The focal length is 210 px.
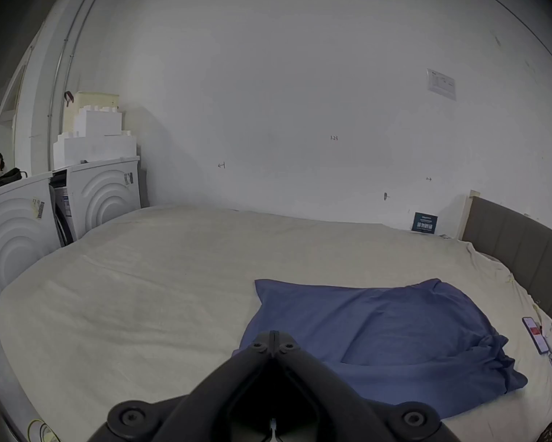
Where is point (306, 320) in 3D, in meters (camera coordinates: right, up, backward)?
(0.062, -0.200, -0.381)

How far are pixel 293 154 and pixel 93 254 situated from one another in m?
1.061

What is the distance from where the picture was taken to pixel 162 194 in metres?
1.332

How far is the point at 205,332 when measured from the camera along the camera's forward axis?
333 millimetres

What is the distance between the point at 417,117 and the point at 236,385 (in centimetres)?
137.3

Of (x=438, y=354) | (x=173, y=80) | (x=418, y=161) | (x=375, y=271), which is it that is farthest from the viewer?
(x=173, y=80)

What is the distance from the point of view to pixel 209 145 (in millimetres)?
1181

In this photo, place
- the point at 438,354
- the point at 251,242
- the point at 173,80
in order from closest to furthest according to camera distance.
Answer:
the point at 438,354
the point at 251,242
the point at 173,80

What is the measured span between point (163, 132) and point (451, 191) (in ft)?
6.257

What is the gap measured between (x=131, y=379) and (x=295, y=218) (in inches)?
41.39

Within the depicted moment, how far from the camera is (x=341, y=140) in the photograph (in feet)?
3.437

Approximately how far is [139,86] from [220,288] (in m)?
1.633

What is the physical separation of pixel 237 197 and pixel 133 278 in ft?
2.794

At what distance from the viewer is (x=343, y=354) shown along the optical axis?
0.982 ft

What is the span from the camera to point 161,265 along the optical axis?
20.92 inches

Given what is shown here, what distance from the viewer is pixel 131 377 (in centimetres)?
20.5

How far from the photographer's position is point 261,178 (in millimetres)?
1184

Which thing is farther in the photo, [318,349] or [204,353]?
[318,349]

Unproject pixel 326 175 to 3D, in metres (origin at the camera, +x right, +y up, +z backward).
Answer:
(0.278, 0.259, -1.116)

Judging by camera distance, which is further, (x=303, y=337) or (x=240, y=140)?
(x=240, y=140)

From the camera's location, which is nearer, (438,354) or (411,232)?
(438,354)

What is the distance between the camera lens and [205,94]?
1.091 m

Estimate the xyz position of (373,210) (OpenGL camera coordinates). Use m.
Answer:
(0.568, 0.073, -1.117)
